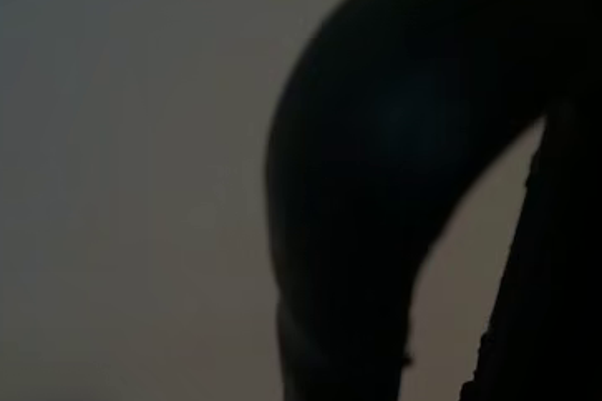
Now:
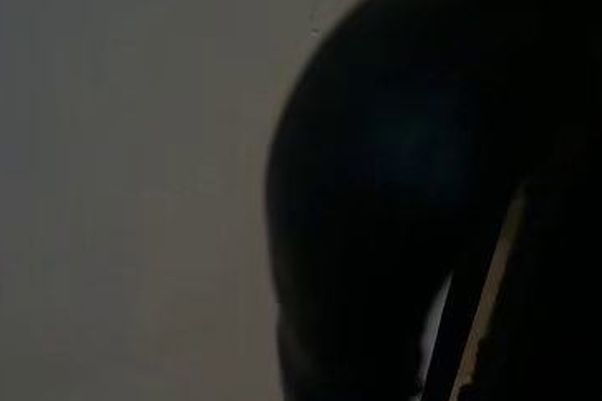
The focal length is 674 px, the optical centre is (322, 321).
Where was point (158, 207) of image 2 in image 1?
[253, 221]
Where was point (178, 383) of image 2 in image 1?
[241, 394]
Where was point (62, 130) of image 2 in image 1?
[169, 134]
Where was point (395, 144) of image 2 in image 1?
on the gripper
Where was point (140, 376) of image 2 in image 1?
[205, 384]
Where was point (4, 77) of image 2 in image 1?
[120, 75]
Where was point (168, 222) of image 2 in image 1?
[260, 236]
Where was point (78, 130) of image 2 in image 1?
[186, 135]
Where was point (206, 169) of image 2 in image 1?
hidden
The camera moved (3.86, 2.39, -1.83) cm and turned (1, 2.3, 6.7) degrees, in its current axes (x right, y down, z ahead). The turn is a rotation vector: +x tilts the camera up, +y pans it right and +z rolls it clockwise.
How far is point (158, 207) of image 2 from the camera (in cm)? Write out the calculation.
Match in image 1: (253, 221)
Lens distortion: small
With the camera's turn undone = (253, 221) rotated by (-1, -2.3, -6.7) degrees = (215, 243)
Parallax in x = 215 − 158 = 57 px
Pixels from centre = 215 − 322 = -107 px
Depth = (focal length × move right − pixels from centre × move ahead) ÷ parallax = (674 × 3.86 − (-107) × (-1.83)) ÷ 57 = (2601.64 − 195.81) ÷ 57 = 2405.83 ÷ 57 = 42.2 cm
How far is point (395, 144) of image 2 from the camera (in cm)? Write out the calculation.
Match in image 1: it moves with the camera, so can't triangulate
Depth by eye ≈ 6.0 cm
